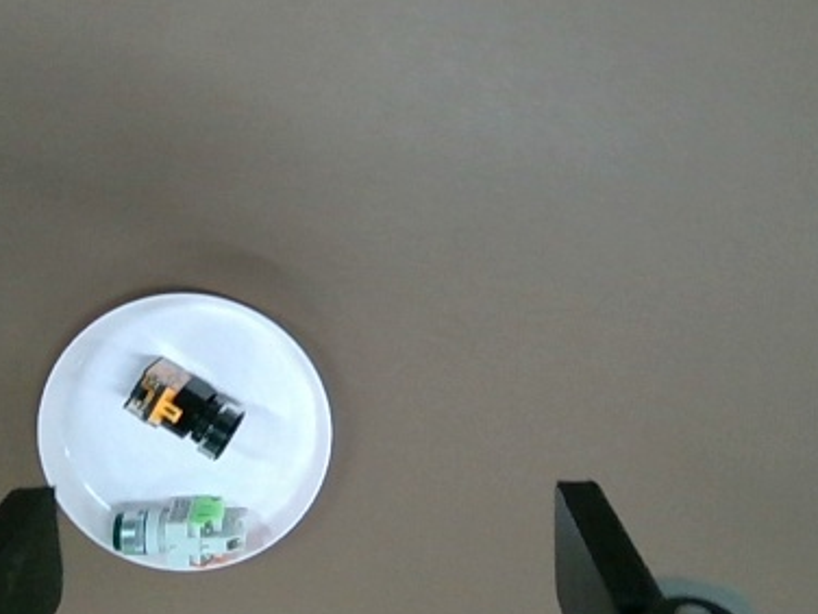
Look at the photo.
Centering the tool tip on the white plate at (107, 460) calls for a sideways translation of 151 mm left.
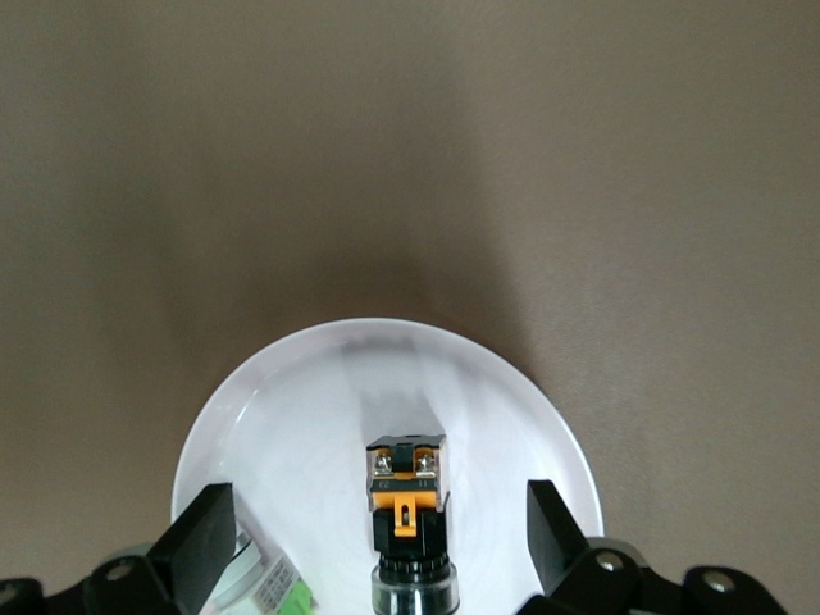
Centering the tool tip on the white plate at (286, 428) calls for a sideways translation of 47 mm left.
